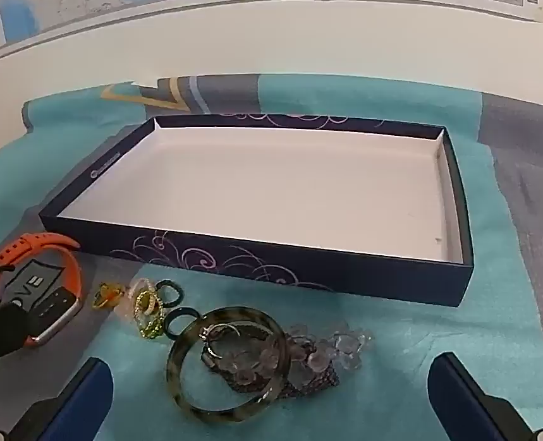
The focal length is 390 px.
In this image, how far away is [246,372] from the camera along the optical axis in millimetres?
170

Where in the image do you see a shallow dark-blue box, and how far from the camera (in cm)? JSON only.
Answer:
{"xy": [266, 265], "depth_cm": 21.7}

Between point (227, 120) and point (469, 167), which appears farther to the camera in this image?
point (227, 120)

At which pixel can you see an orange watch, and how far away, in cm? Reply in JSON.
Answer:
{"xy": [32, 271], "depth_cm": 25.4}

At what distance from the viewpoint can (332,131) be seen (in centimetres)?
35.0

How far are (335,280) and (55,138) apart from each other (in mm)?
480

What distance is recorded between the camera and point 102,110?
0.511 meters

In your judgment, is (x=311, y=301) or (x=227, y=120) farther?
(x=227, y=120)

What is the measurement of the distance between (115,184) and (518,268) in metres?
0.331

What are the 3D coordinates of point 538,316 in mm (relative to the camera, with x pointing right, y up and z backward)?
(155, -52, -181)

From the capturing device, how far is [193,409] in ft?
0.508

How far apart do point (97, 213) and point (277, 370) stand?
0.713ft

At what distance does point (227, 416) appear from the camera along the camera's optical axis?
0.149m

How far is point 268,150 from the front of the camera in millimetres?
360

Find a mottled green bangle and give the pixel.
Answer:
[181, 385]

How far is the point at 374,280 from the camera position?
201mm

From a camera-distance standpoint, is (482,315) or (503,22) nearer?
(482,315)

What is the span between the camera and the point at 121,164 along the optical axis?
349 millimetres

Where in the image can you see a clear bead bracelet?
[329, 350]

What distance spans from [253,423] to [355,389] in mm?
50

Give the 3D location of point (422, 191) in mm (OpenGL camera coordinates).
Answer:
(119, 24, -289)
